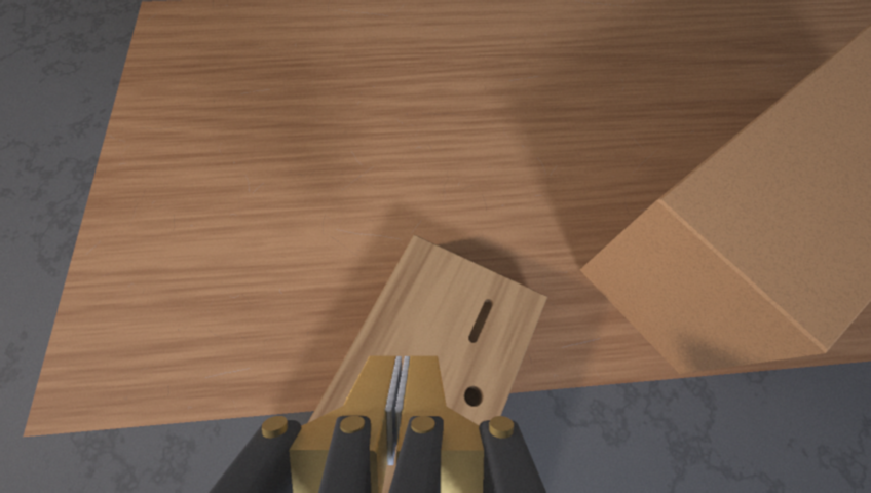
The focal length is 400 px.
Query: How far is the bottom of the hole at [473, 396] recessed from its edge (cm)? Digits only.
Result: 1.5
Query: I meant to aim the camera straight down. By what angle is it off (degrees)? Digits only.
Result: 22
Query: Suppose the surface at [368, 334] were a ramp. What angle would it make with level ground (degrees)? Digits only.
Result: 0
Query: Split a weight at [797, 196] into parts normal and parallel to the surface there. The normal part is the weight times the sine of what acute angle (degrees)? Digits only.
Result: 90
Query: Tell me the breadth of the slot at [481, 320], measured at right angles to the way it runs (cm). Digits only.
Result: 0.4
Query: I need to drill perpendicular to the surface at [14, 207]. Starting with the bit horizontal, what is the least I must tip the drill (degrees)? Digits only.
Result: 90
